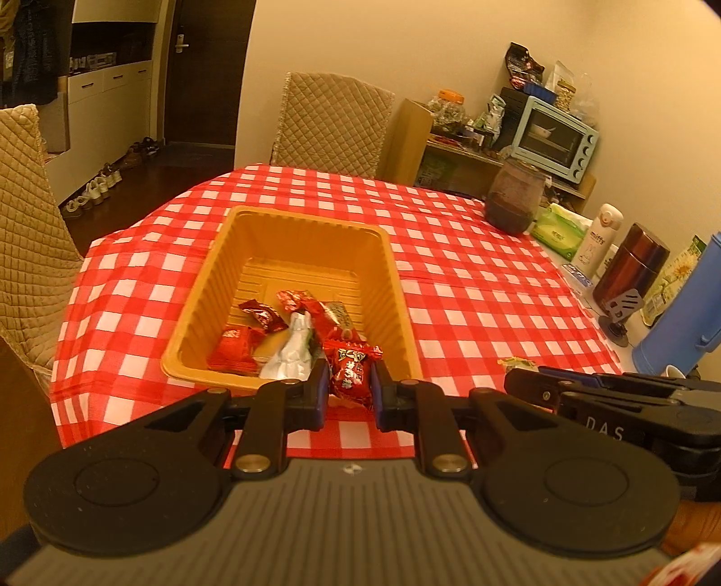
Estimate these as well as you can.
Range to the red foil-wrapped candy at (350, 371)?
14.7 cm
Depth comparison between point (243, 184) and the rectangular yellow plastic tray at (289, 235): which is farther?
Point (243, 184)
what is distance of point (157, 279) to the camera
38.0 cm
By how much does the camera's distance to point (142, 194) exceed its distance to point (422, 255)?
143.5 cm
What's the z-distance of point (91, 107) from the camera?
155.2 cm
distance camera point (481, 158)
118.2 cm
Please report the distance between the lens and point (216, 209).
54.4 cm
